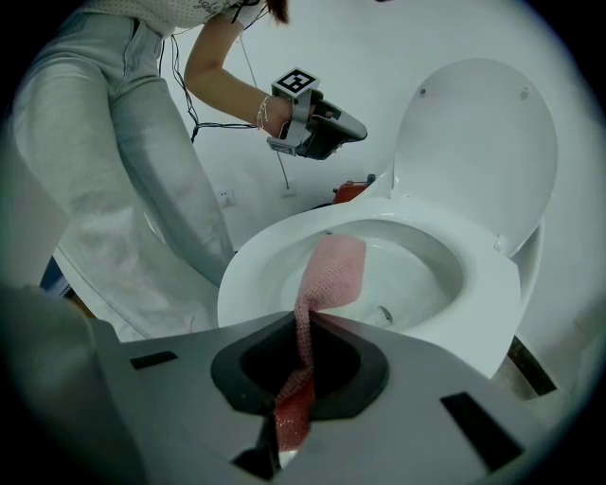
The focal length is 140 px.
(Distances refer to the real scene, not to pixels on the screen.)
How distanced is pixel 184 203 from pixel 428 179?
1.873 ft

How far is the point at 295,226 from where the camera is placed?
250mm

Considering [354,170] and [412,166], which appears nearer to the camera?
[412,166]

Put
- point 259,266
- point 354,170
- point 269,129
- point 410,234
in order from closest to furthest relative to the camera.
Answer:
1. point 259,266
2. point 269,129
3. point 410,234
4. point 354,170

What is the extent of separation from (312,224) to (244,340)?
215mm

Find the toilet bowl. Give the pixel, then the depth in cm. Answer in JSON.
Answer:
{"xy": [417, 276], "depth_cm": 27.8}

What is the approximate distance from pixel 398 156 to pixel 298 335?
1.507 ft

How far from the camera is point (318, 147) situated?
261 mm

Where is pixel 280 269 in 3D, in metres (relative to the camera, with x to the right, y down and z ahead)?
(-0.041, 0.046, 0.239)

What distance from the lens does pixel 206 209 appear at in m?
0.308

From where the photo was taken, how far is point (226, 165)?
60.2 cm

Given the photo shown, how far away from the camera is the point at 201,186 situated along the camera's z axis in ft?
0.963

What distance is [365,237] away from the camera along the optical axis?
0.334 m

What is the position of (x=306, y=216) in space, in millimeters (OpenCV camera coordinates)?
(3, -51, 280)

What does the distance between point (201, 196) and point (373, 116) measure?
1.018 metres

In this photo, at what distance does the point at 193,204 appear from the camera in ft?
0.914

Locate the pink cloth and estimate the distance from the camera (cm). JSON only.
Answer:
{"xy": [334, 269], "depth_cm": 11.7}

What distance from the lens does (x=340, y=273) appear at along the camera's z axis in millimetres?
117

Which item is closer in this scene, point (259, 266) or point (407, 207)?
point (259, 266)
